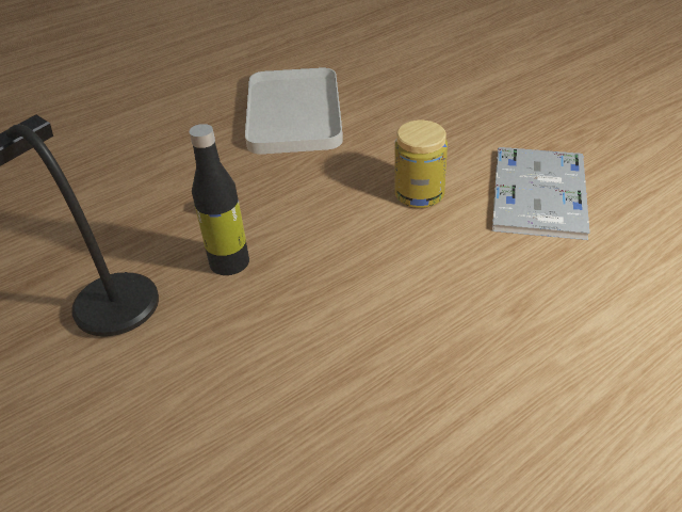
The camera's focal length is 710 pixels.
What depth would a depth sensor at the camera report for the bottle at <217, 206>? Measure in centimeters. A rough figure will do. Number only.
97
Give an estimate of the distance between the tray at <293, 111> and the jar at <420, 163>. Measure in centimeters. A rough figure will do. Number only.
39
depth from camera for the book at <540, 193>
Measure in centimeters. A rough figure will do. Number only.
114
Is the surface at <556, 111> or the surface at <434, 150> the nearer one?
surface at <434, 150>
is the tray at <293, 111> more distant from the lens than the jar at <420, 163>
yes
